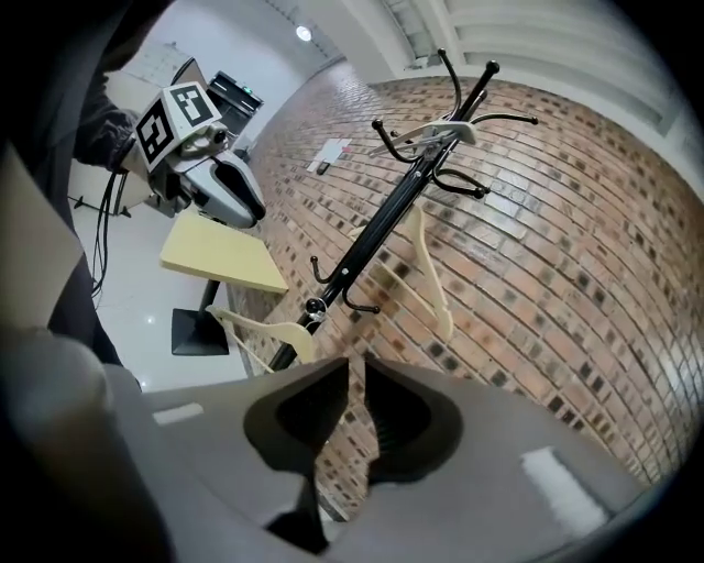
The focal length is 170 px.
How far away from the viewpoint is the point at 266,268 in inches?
34.21

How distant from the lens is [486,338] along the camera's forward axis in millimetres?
354

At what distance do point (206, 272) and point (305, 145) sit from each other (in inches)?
54.38

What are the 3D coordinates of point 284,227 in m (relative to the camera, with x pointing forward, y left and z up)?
(1.034, 0.472, 0.342)

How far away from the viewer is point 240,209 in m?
0.162

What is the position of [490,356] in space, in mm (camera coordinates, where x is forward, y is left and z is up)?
(337, -353, -206)

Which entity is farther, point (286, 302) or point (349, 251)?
point (286, 302)

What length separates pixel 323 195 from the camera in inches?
34.07

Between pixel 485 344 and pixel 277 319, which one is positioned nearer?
pixel 485 344

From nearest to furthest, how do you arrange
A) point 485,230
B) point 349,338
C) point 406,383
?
point 406,383 → point 485,230 → point 349,338

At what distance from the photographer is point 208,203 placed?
0.461ft

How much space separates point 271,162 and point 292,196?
3.947 ft

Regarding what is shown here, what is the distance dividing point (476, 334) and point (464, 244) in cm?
25.9

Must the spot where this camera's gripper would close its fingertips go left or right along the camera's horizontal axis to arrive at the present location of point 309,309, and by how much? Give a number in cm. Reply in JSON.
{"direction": "left", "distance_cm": 9.2}

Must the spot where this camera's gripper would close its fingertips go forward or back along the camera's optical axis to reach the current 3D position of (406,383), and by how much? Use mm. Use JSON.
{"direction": "back", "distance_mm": 34}

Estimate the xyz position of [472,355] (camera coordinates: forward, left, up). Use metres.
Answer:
(0.364, -0.314, -0.208)

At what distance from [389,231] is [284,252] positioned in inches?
32.04

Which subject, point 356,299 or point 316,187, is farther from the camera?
point 316,187

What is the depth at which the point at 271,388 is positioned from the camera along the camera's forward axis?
0.063 metres

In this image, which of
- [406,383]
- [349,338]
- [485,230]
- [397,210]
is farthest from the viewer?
[349,338]

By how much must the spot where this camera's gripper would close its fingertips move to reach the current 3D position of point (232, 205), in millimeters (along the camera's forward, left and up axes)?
(48, 132, 136)

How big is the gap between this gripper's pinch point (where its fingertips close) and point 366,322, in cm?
46.9

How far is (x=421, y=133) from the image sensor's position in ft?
0.943

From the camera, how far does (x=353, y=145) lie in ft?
2.731

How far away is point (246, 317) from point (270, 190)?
1.176m

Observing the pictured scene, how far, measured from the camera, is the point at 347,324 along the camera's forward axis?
60.5 centimetres

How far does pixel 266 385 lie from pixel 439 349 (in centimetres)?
47.5
